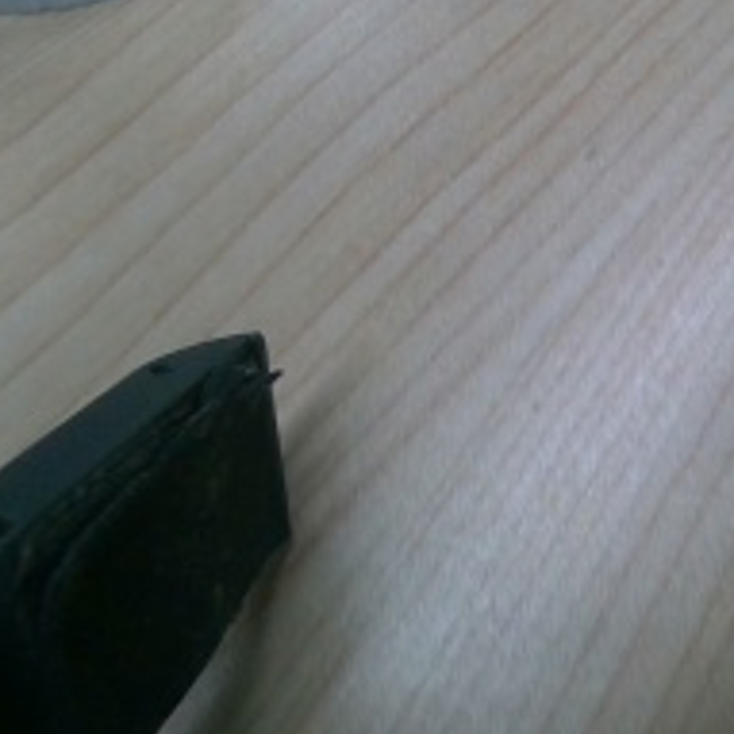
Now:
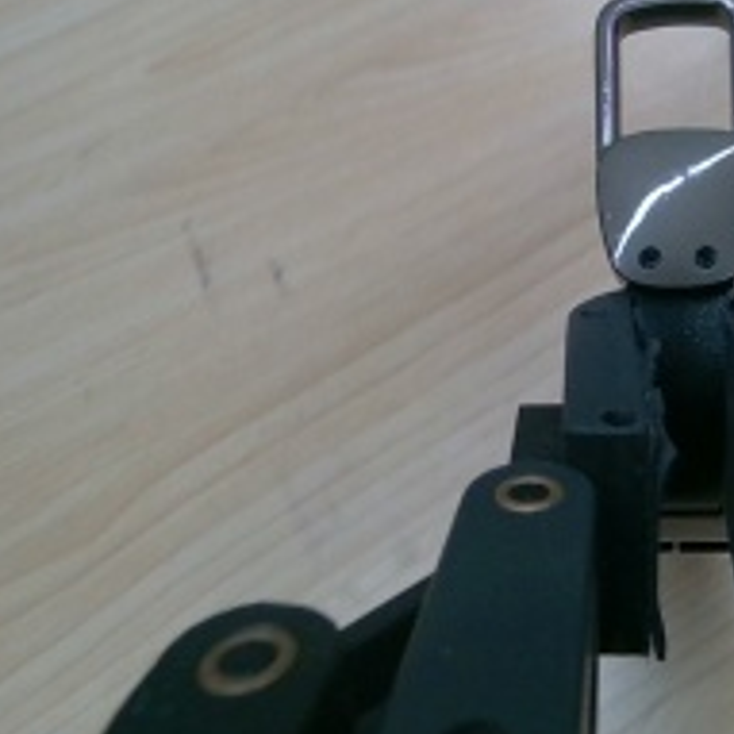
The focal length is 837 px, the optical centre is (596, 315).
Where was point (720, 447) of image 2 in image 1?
moved
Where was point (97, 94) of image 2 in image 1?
out of view
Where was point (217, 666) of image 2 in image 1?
on the gripper
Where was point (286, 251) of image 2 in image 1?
out of view
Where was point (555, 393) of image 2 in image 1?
out of view
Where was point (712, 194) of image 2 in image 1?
out of view
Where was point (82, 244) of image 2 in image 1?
out of view
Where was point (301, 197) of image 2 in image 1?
out of view
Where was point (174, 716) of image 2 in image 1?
on the gripper
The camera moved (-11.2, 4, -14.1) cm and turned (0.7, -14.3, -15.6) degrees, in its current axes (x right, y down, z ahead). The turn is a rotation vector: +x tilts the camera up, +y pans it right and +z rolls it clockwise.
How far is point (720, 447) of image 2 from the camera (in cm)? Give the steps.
Match in image 1: it moved, so can't triangulate
Estimated depth ≈ 11.0 cm
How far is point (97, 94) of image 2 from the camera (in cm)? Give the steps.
Match in image 1: out of view, so can't triangulate
Estimated depth ≈ 30.8 cm
